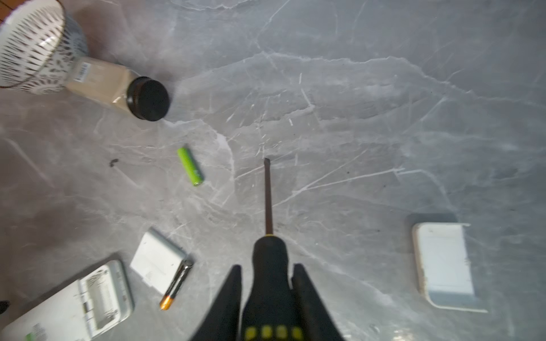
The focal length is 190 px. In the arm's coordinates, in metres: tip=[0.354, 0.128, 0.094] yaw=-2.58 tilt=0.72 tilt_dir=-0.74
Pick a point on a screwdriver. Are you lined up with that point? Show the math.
Screwdriver: pixel (270, 320)
Where the gripper would land if it went straight down: (264, 274)
Gap right in the picture ≈ 0.009 m
Gap up in the picture ≈ -0.004 m
Picture right, in the arm's axes = (cos(yaw), sin(yaw)) = (cos(-2.58), sin(-2.58)) = (-0.846, -0.533)
Picture up, in the arm's axes = (-sin(yaw), cos(yaw)) = (0.533, -0.846)
Move = gap right × picture right + gap up × picture up = 0.009 × (-0.846, -0.533) + (-0.004) × (0.533, -0.846) = (-0.010, -0.001) m
Goal = tip + move = (0.354, 0.128) + (-0.010, -0.001) = (0.344, 0.127) m
Length of the move = √((-0.010)² + (-0.001)²) = 0.010 m
Lined up (within 0.02 m)? 0.010 < 0.02, so yes
